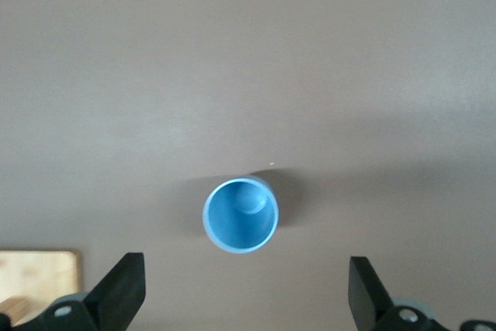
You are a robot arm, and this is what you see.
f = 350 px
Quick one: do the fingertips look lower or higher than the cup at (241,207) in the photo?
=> lower
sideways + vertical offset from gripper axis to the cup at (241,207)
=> left: 27 millimetres / down: 51 millimetres
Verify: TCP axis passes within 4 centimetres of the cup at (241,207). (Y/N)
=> N
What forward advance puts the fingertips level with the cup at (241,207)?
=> 302 millimetres
